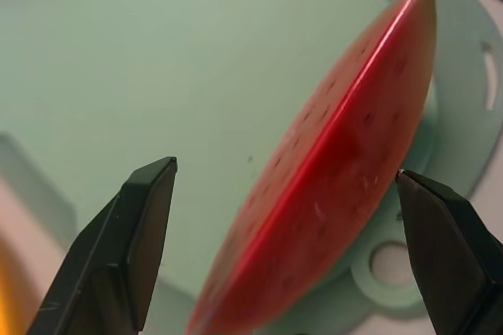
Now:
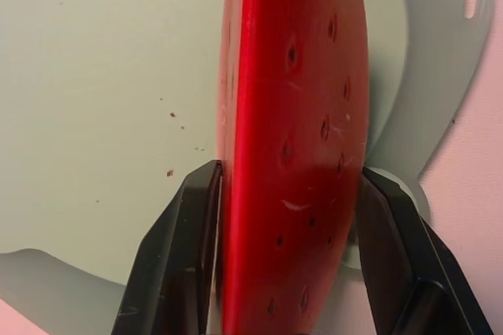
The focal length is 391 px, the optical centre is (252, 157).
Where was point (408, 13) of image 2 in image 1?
[438, 101]
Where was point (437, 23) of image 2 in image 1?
[461, 110]
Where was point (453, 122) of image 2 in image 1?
[470, 190]
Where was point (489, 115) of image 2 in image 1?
[501, 188]
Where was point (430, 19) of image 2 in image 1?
[455, 107]
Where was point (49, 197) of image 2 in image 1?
hidden
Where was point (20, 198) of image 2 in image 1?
hidden
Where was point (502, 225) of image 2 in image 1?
out of view
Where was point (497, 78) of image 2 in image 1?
out of view
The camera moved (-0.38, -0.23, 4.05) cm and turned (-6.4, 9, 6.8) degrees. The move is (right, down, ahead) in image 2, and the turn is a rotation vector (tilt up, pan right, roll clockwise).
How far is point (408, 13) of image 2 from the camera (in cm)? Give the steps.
Match in image 1: (438, 101)
Lens distortion: small
Without the rotation = (438, 101) rotated by (6.4, -9, -6.8) degrees = (361, 43)
Parallax in x = 361 - 408 = -47 px
Pixels from centre = 361 - 252 = 109 px
Depth = (focal length · move right - pixels from centre · move ahead) / parallax = (391 · (-0.38) - 109 · 4.05) / (-47) = (-148.58 - 441.45) / (-47) = -590.03 / (-47) = 12.6 cm
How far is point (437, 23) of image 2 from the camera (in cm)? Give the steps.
Match in image 1: (461, 110)
Lens distortion: small
Without the rotation = (461, 110) rotated by (6.4, -9, -6.8) degrees = (382, 50)
Parallax in x = 382 - 437 = -55 px
Pixels from centre = 382 - 252 = 130 px
Depth = (focal length · move right - pixels from centre · move ahead) / parallax = (391 · (-0.38) - 130 · 4.05) / (-55) = (-148.58 - 526.5) / (-55) = -675.08 / (-55) = 12.3 cm
